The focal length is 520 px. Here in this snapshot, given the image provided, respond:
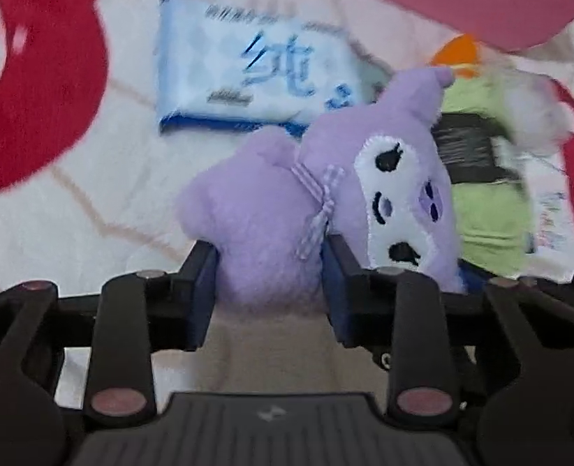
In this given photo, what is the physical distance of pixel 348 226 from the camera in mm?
151

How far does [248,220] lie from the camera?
14.1 centimetres

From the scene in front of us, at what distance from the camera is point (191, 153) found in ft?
0.738

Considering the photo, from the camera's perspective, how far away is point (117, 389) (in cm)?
6.9

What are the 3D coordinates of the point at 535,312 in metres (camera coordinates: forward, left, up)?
(0.087, -0.045, -0.016)

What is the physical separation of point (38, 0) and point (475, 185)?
0.219 meters

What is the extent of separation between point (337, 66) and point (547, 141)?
17.5cm

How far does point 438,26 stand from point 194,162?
0.219 meters

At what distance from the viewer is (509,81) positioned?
12.95 inches

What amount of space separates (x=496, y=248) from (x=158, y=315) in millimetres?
171

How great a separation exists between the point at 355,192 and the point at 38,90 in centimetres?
14.1

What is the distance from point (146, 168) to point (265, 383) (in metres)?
0.104

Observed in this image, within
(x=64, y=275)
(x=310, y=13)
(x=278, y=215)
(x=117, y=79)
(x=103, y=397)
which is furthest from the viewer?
(x=310, y=13)

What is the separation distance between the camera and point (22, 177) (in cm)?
18.9

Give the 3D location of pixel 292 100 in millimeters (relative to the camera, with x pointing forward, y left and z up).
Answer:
(247, -3, 64)

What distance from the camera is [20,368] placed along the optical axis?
6.8 centimetres

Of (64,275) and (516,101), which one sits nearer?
(64,275)

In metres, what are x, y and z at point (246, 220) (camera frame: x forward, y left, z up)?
(0.141, 0.011, 0.003)

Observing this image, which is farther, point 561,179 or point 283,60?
point 561,179

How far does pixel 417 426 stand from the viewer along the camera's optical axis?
6.4 cm

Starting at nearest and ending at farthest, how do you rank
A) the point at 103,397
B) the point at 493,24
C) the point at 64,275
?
1. the point at 103,397
2. the point at 64,275
3. the point at 493,24

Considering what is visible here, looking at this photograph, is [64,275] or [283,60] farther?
[283,60]

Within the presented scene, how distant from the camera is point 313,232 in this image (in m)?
0.144
